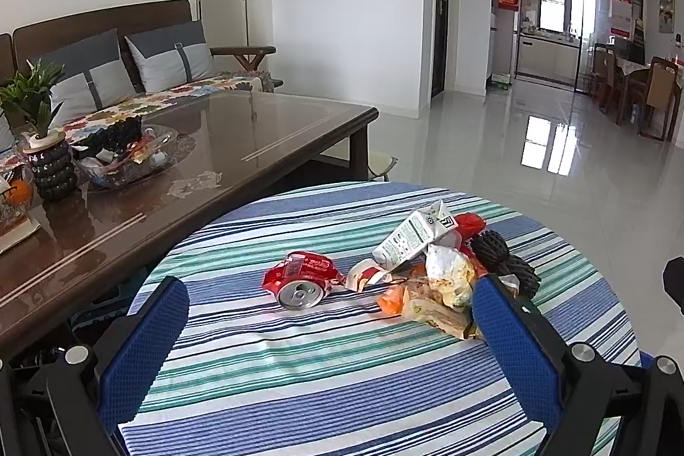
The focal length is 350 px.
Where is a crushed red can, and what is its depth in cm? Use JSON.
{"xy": [300, 280], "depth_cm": 39.3}
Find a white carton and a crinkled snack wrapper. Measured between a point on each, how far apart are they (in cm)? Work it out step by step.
White carton: pixel (414, 234), depth ≈ 39.0 cm
Crinkled snack wrapper: pixel (448, 277), depth ≈ 36.7 cm
Offset across the image ≈ 5.9 cm
Depth offset = 39.0 − 36.7 = 2.3 cm
Straight-line distance = √(offset across the image² + depth offset²) = √(5.9² + 2.3²) = 6.3 cm
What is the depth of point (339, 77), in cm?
289.9
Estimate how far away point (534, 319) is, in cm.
7.8
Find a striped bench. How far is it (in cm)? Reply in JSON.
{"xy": [332, 402], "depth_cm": 28.4}
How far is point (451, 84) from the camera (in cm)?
365.6
